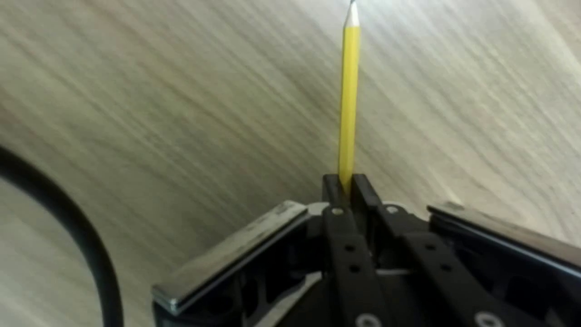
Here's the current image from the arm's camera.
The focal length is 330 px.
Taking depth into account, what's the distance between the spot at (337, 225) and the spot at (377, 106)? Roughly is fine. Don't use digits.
twelve centimetres

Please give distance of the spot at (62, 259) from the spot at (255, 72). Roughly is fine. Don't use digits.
twenty-three centimetres

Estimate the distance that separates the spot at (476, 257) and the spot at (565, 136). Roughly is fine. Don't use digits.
seventeen centimetres

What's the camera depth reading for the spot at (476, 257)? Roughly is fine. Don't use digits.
eleven centimetres

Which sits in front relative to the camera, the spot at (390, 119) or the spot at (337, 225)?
the spot at (337, 225)

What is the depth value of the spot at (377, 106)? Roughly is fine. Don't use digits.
twenty-two centimetres

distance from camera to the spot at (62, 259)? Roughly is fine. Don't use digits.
twenty-eight centimetres

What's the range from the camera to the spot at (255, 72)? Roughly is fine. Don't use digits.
twenty-two centimetres

